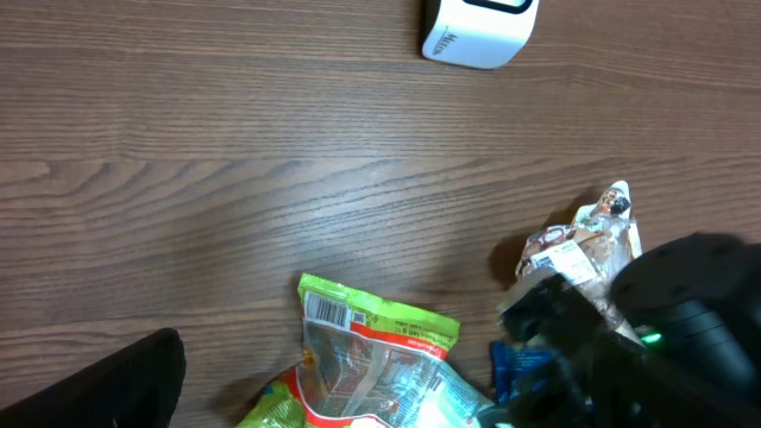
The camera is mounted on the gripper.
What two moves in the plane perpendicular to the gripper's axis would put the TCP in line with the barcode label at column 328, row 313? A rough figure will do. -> In the end effector's frame, pointing the fingers straight at the barcode label at column 328, row 313 calls for a shift of 4 cm to the left and 13 cm down.
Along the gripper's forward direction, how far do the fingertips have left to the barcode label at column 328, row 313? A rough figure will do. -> To be level with the barcode label at column 328, row 313, the gripper must still advance 16 cm.
